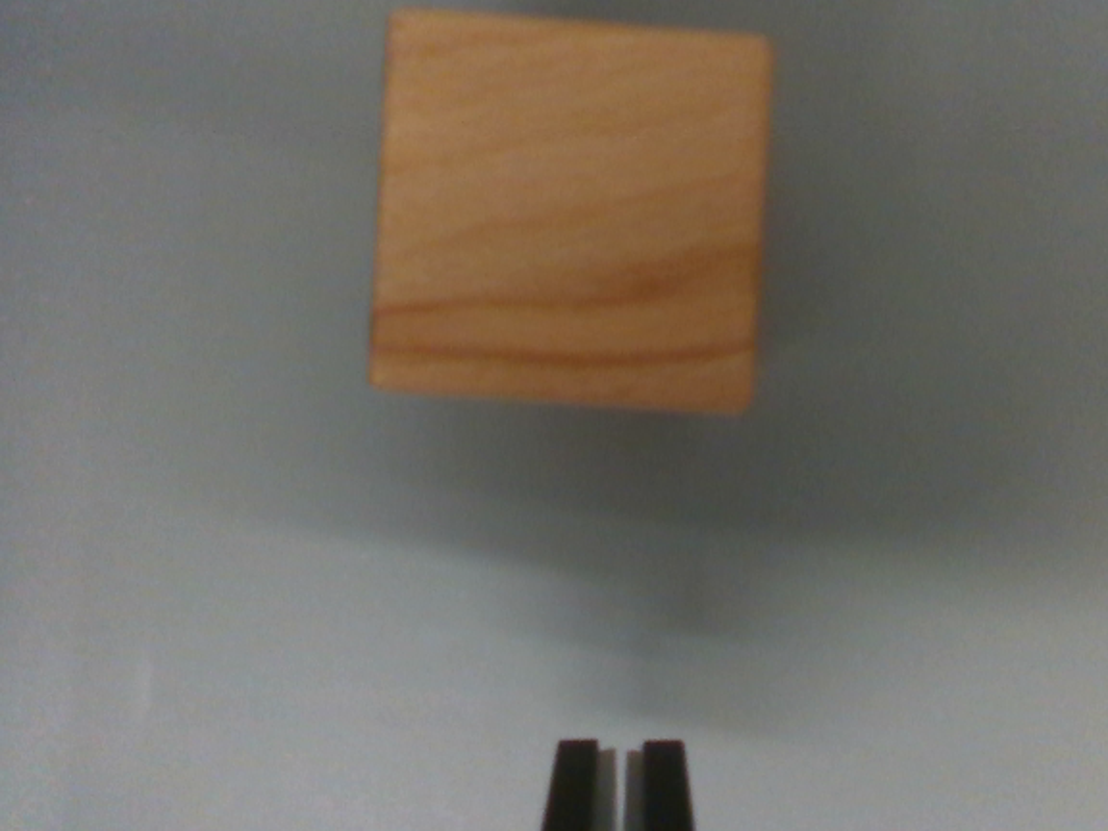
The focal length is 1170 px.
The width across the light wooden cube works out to 0.04 m.
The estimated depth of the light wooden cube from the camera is 0.13 m.
